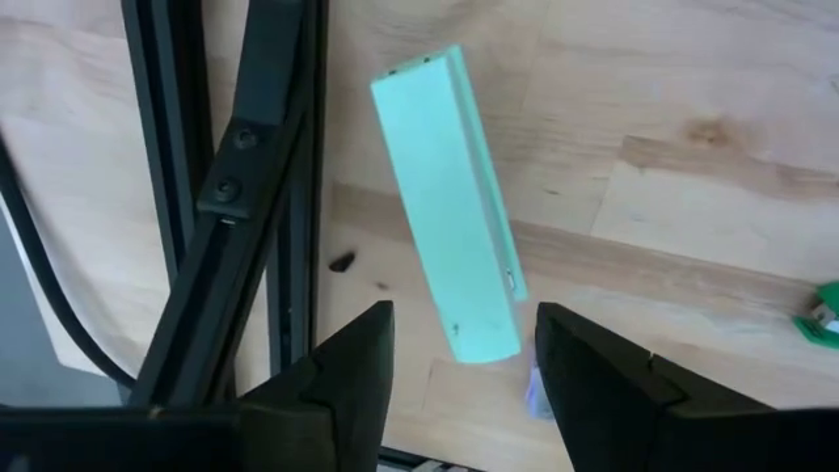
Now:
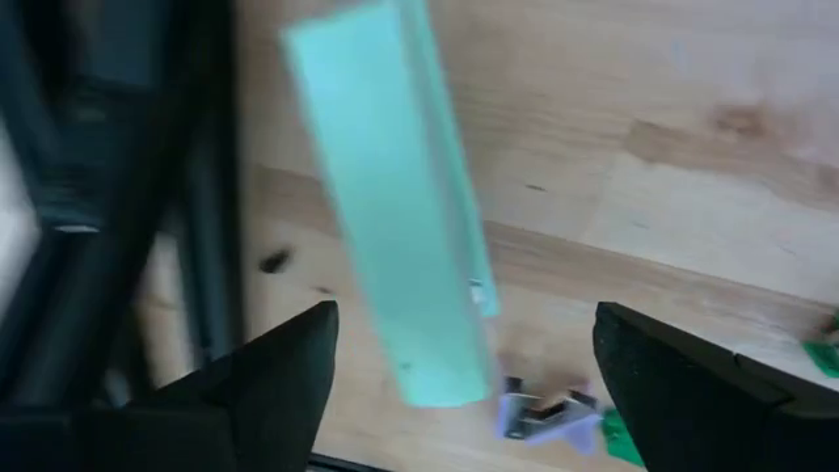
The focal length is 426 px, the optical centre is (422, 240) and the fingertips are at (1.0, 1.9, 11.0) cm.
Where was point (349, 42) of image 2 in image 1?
[414, 87]
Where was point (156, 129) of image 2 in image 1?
[282, 152]
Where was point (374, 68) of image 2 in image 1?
[432, 105]
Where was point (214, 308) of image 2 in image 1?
[295, 299]
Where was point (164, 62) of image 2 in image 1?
[287, 106]
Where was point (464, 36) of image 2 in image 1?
[490, 77]
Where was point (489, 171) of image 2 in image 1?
[514, 180]
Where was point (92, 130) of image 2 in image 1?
[244, 153]
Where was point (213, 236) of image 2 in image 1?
[300, 237]
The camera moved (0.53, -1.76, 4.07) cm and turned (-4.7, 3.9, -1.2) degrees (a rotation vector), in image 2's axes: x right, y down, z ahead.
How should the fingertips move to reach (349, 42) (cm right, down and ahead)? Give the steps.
In image 1: (414, 87)
Lens distortion: small
Without the rotation = (414, 87) rotated by (4.7, -3.9, 1.2) degrees = (388, 45)
Shift in x = 388 − 349 = 39 px
Pixels from centre = 388 − 422 = -34 px
Depth = (focal length × move right − pixels from centre × move ahead) ÷ shift = (426 × 0.53 − (-34) × 4.07) ÷ 39 = (225.78 − (-138.38)) ÷ 39 = 364.16 ÷ 39 = 9.3 cm
Right of the camera = (x − centre x) × depth ÷ focal length = (349 − 422) × 9.3 ÷ 426 = -1.6 cm
Down from the camera = (y − centre y) × depth ÷ focal length = (42 − 240) × 9.3 ÷ 426 = -4.3 cm
From the fingertips = (right, down, depth) − fingertips = (-1.6, -4.3, 9.3) − (1.0, 1.9, 11.0) = (-2.6, -6.2, -1.7) cm
Between the fingers? no
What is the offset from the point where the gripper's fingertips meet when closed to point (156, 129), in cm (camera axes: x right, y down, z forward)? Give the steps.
In image 1: (282, 152)
Lens distortion: small
Without the rotation = (282, 152) rotated by (4.7, -3.9, 1.2) degrees = (248, 109)
Shift in x = 248 − 156 = 92 px
Pixels from centre = 248 − 422 = -174 px
Depth = (focal length × move right − pixels from centre × move ahead) ÷ shift = (426 × 0.53 − (-174) × 4.07) ÷ 92 = (225.78 − (-708.18)) ÷ 92 = 933.96 ÷ 92 = 10.2 cm
Right of the camera = (x − centre x) × depth ÷ focal length = (156 − 422) × 10.2 ÷ 426 = -6.4 cm
Down from the camera = (y − centre y) × depth ÷ focal length = (129 − 240) × 10.2 ÷ 426 = -2.7 cm
From the fingertips = (right, down, depth) − fingertips = (-6.4, -2.7, 10.2) − (1.0, 1.9, 11.0) = (-7.4, -4.6, -0.8) cm
Between the fingers? no
